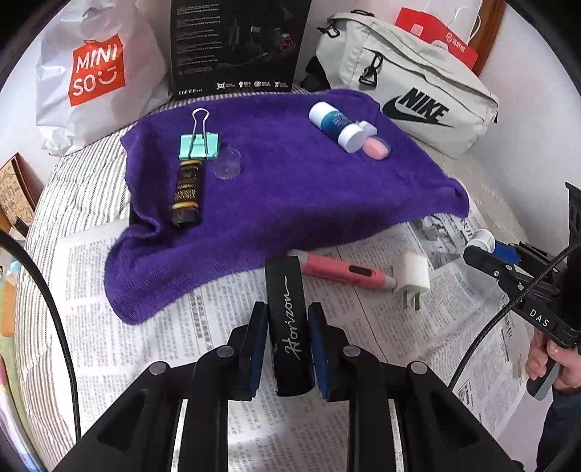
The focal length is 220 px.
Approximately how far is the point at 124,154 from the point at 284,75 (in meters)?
0.289

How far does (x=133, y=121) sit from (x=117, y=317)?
0.295 metres

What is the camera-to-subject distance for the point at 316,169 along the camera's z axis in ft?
0.727

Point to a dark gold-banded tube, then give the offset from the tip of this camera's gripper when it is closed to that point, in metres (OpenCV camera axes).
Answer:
[187, 192], offset (-0.084, -0.085, 0.041)

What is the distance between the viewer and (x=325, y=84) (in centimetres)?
35.3

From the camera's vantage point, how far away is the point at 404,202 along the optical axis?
0.574 ft

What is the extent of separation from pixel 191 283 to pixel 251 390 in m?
0.098

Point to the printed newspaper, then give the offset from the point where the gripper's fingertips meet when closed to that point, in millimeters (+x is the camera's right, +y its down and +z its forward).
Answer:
(152, 327), offset (-95, 18, 0)

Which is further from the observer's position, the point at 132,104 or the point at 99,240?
the point at 132,104

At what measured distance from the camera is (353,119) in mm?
283

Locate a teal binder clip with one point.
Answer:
(199,145)

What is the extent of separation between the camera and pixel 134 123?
241 millimetres

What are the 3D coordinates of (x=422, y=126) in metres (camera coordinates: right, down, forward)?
(0.240, -0.223, 0.298)

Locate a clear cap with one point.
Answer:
(227, 164)

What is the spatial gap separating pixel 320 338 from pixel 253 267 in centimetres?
8.4

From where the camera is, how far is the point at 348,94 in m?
0.281

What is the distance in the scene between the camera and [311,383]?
0.310 ft

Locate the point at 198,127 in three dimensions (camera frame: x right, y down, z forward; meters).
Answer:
(-0.093, -0.131, 0.196)

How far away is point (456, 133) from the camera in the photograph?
0.283 m

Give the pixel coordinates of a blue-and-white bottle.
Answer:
(336, 125)

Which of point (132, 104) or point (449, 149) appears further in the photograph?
point (449, 149)

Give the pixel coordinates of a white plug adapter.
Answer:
[412,274]
